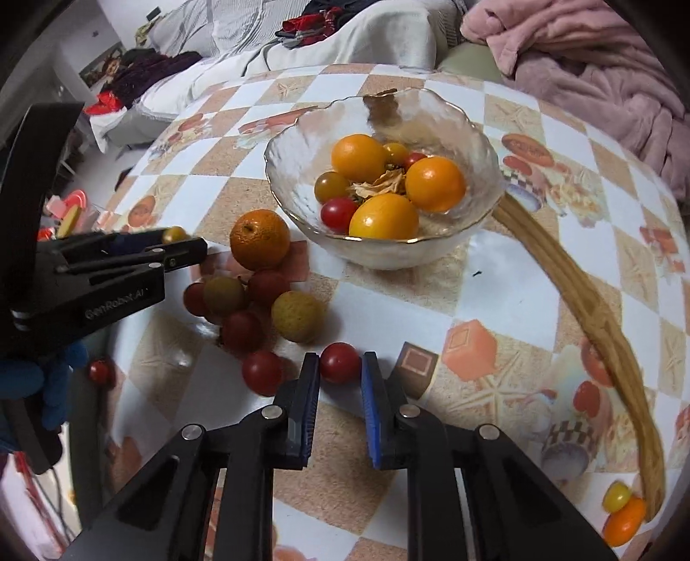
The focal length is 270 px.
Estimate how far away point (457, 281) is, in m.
0.136
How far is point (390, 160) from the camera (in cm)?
14.6
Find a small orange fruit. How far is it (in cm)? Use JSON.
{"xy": [259, 236], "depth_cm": 13.7}
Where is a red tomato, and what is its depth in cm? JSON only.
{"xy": [341, 363], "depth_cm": 11.7}
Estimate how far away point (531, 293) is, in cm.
12.4
